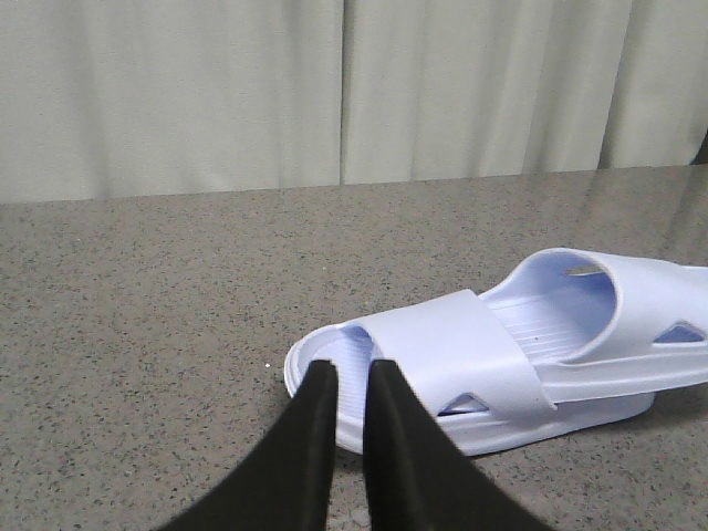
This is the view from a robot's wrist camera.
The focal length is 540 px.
I want to know how far the surface at column 418, row 328 is from the camera. No need to be exact. 12 in
What's the 3D distance the surface at column 529, row 238 to the surface at column 418, row 328? No need to be exact. 11 in
distance from camera to the surface at column 362, row 95? No need to be exact. 24 in
Tell me the distance between the camera and the surface at column 188, row 177. No need to be exact. 23 in
How far is the surface at column 625, row 367 from me, looking through this camera? No need to be exact. 11 in
